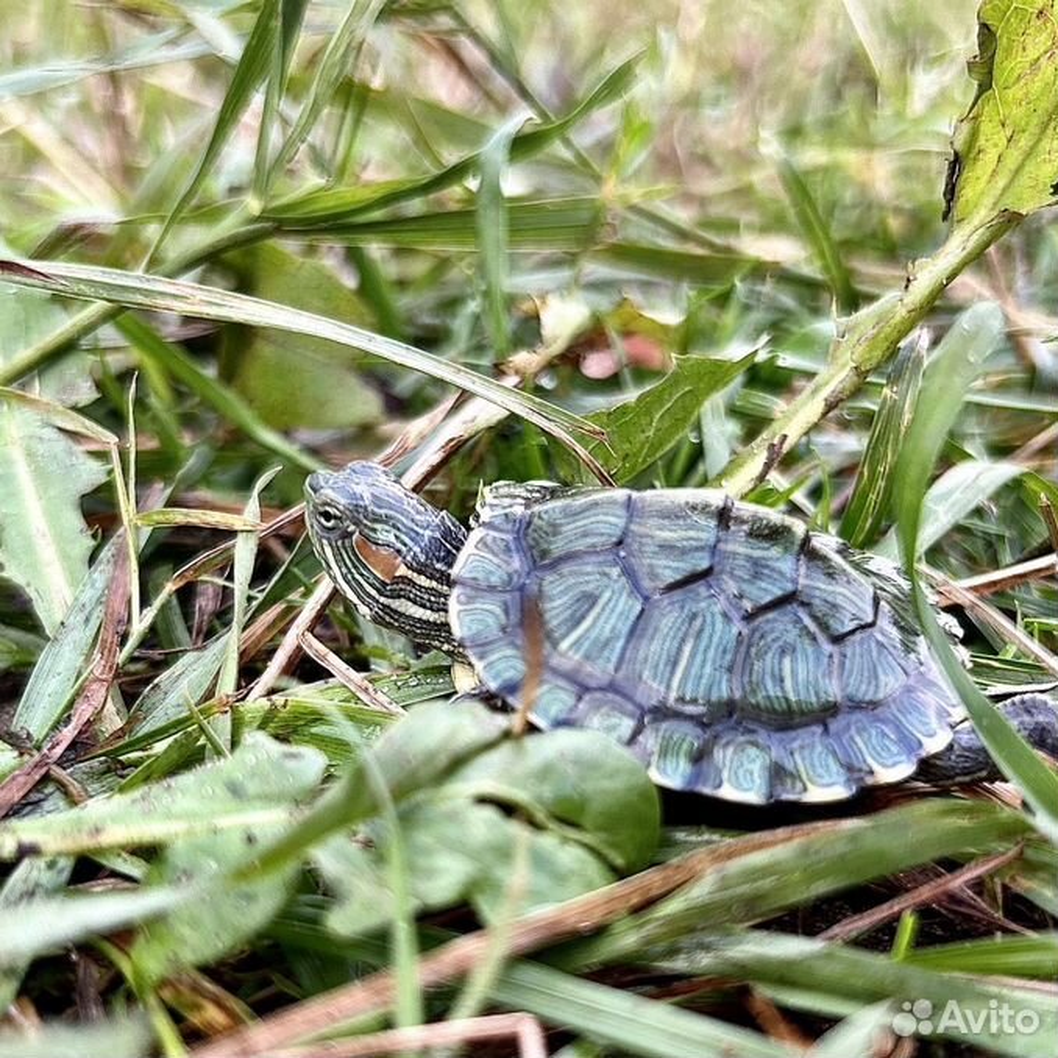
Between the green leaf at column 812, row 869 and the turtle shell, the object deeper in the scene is the turtle shell.
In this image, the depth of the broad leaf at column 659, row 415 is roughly 0.210 m.
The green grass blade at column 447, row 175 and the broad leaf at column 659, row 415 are 0.048 m apart.
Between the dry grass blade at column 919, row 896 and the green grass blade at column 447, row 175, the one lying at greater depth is the green grass blade.
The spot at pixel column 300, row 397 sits 0.236 m from the camera.
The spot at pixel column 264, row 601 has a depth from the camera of 0.202 m.
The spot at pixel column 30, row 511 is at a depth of 0.200 m.
